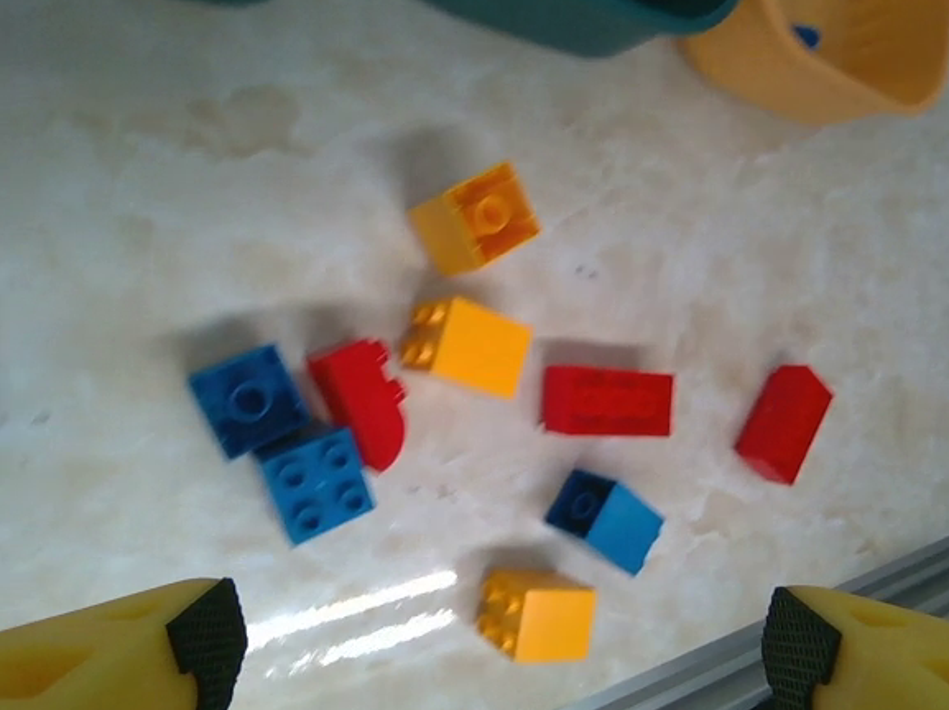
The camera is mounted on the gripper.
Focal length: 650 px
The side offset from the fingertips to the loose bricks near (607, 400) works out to 4.8 centimetres right.
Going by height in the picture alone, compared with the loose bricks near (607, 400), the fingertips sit lower.
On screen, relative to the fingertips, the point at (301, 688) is lower.
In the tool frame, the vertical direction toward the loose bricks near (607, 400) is down.
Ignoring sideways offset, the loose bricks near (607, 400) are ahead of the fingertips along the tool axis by 19.8 centimetres.
